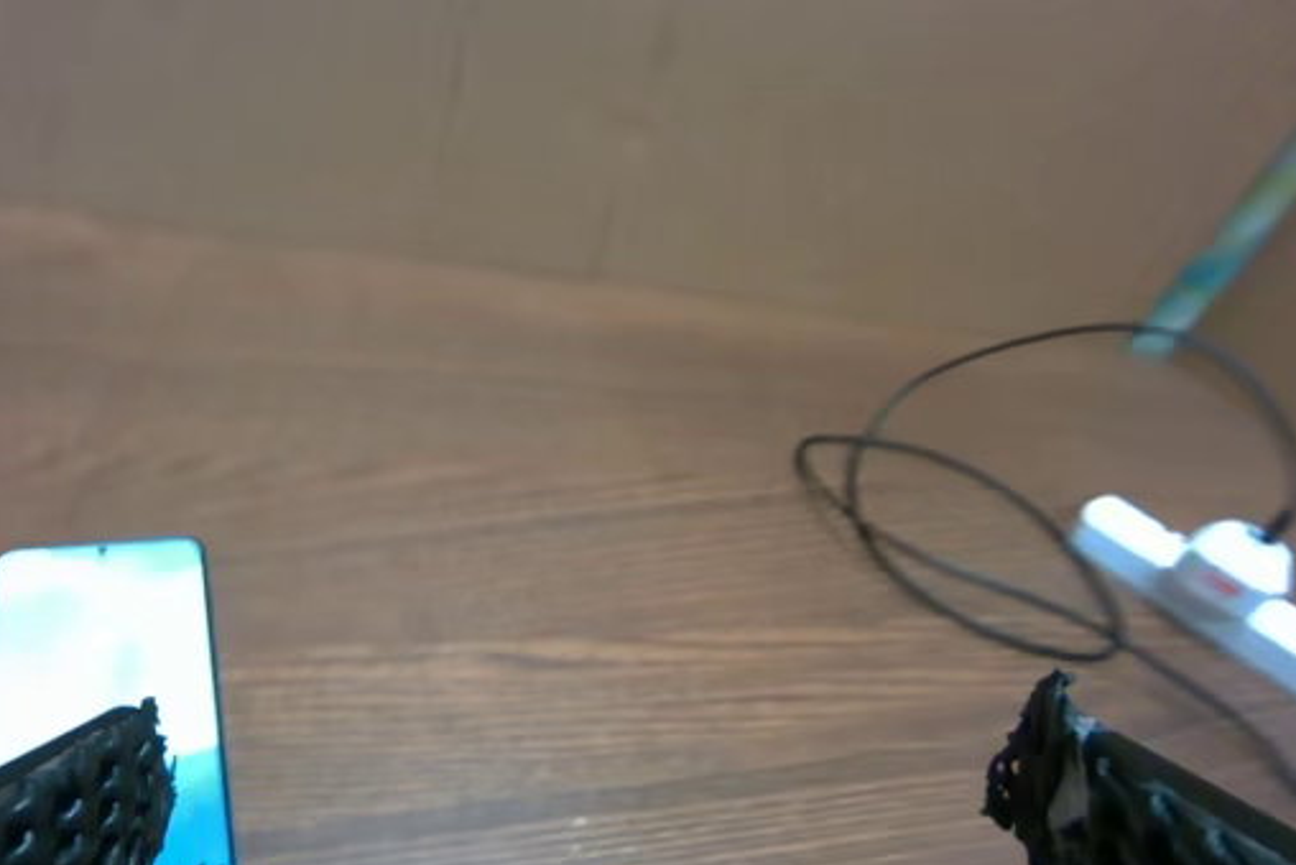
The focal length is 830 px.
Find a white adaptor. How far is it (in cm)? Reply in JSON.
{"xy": [1215, 575], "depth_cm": 48.7}
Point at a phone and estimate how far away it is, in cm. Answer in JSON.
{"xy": [98, 636], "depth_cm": 29.3}
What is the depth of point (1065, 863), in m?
0.08
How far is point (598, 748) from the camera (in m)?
0.33
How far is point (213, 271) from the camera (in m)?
0.53
